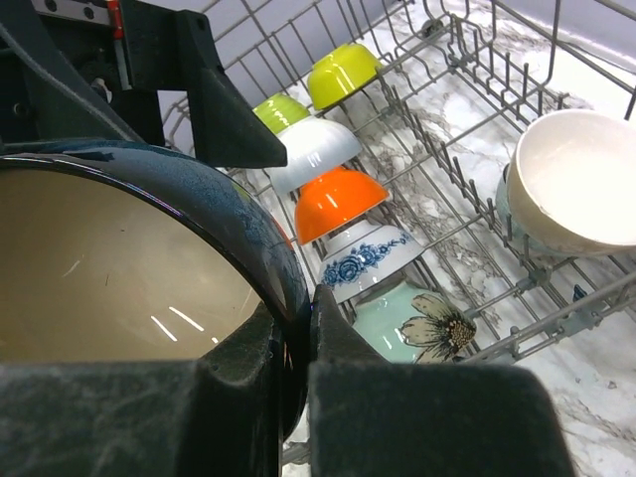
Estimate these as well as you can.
Out of point (138,227) and point (203,132), which one is the farther away?
1. point (138,227) 2. point (203,132)
Answer:
2.
Out of point (419,247) and point (137,235), which one is the farther away?
1. point (419,247) 2. point (137,235)
Answer:
1.
Out of point (591,272) and point (292,265), which one is the farther away?
1. point (591,272) 2. point (292,265)
Answer:
1.
Give me the depth of point (342,276).
1. 0.748 metres 2. 0.358 metres 3. 0.172 metres
Answer:
2.
how far apart point (137,235) and point (342,276)
1. 0.140 metres 2. 0.238 metres
Answer:
2.
If you measured straight from point (591,272) to point (138,227) with a ruler, what would you get?
1. 0.424 metres 2. 0.891 metres
Answer:
1.
distance from point (419,247) to point (292,265)?
1. 0.271 metres 2. 0.056 metres 3. 0.124 metres 4. 0.593 metres
Answer:
1.
